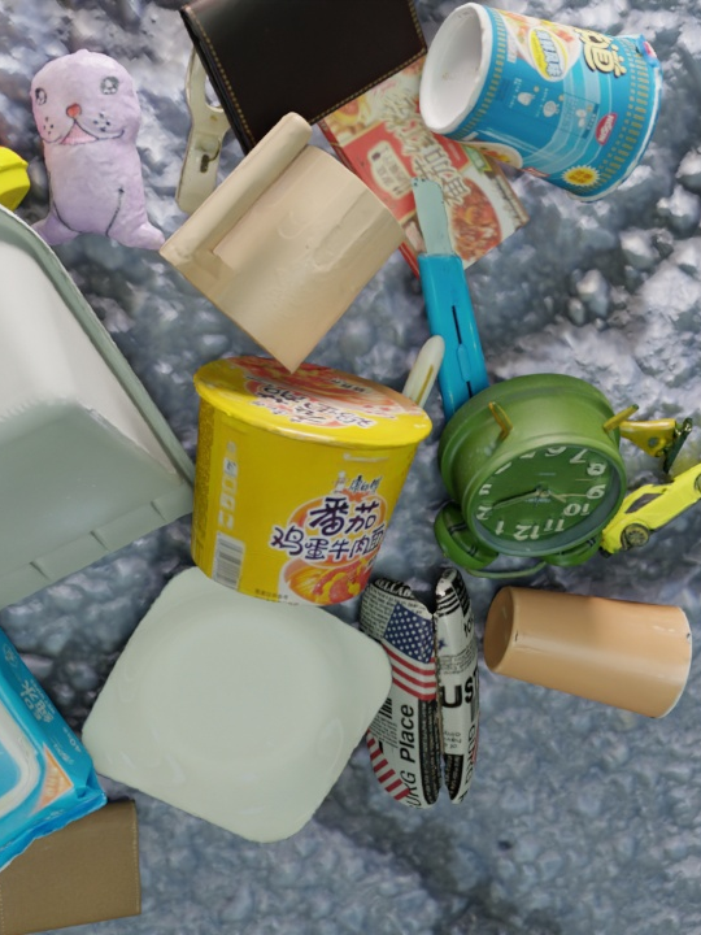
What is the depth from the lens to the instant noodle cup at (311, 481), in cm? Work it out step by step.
Opposite edges: (311, 364), (311, 604)
Real size across the line of sight ≈ 14.0 cm
Size in the image = 604 - 364 = 240 px
Focal length ≈ 1190 px
Depth = focal length × real size / size in the image = 1190 × 14.0 / 240 = 69.4 cm
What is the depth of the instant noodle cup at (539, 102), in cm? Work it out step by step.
Opposite edges: (420, 81), (654, 128)
Real size across the line of sight ≈ 13.5 cm
Size in the image = √((654 - 420)² + (128 - 81)²) = 239 px
Depth = focal length × real size / size in the image = 1190 × 13.5 / 239 = 67.2 cm
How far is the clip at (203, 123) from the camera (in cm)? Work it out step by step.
Opposite edges: (196, 50), (182, 211)
Real size across the line of sight ≈ 9.3 cm
Size in the image = √((196 - 182)² + (211 - 50)²) = 162 px
Depth = focal length × real size / size in the image = 1190 × 9.3 / 162 = 68.3 cm
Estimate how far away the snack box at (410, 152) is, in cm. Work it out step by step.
Opposite edges: (368, 90), (479, 259)
Real size across the line of sight ≈ 12.1 cm
Size in the image = √((479 - 368)² + (259 - 90)²) = 202 px
Depth = focal length × real size / size in the image = 1190 × 12.1 / 202 = 71.3 cm
